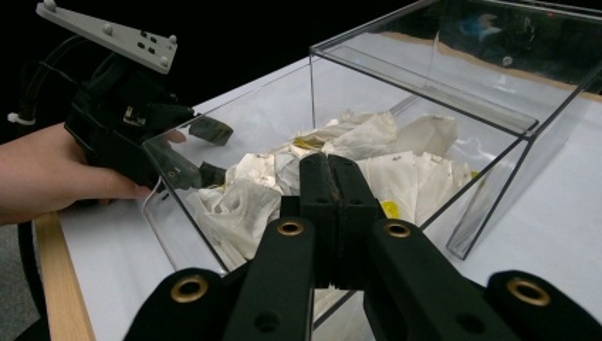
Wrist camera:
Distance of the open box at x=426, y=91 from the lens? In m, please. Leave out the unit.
0.174

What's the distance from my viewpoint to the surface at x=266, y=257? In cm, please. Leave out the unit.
6.3

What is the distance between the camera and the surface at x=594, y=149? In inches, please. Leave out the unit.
11.2

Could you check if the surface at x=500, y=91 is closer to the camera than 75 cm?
Yes.

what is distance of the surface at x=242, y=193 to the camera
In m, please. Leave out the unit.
0.189

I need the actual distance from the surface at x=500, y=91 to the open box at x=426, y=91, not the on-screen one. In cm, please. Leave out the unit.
22.7

